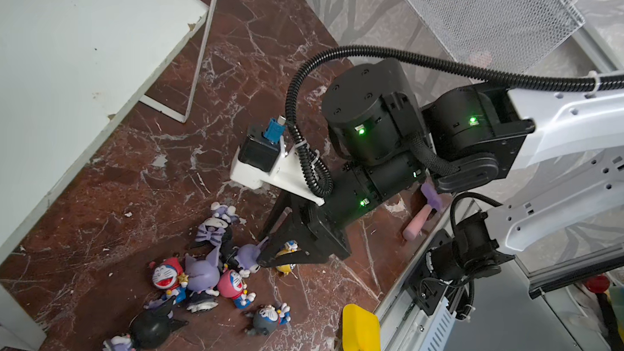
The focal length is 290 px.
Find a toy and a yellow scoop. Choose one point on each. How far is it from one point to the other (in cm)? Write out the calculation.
Toy: at (271, 318), depth ≈ 33.3 cm
Yellow scoop: at (359, 323), depth ≈ 40.8 cm
Difference across the image ≈ 11.3 cm
Depth difference = 40.8 − 33.3 = 7.5 cm
Total distance = √(difference across the image² + depth difference²) = √(11.3² + 7.5²) = 13.6 cm
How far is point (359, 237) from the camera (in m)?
0.504
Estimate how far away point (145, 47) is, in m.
0.237
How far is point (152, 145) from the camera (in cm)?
37.5
